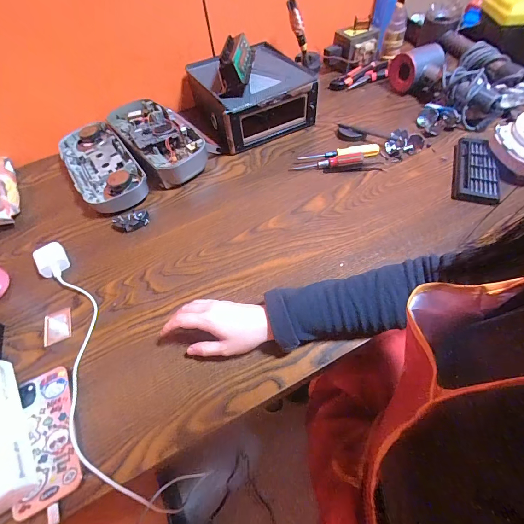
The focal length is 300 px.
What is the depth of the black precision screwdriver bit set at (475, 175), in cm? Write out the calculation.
Opposite edges: (475, 138), (475, 203)
True size across the line of sight ≈ 11.5 cm
Size in pixels = 203 - 138 = 65 px
Depth = focal length * true size / size in pixels = 300 * 11.5 / 65 = 53.1 cm
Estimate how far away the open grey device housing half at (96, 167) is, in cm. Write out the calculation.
Opposite edges: (75, 130), (129, 209)
True size across the line of sight ≈ 19.6 cm
Size in pixels = sqrt((129 - 75)^2 + (209 - 130)^2) = 96 px
Depth = focal length * true size / size in pixels = 300 * 19.6 / 96 = 61.2 cm
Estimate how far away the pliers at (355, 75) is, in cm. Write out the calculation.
Opposite edges: (328, 86), (388, 67)
True size across the line of sight ≈ 15.5 cm
Size in pixels = sqrt((388 - 328)^2 + (86 - 67)^2) = 63 px
Depth = focal length * true size / size in pixels = 300 * 15.5 / 63 = 73.8 cm
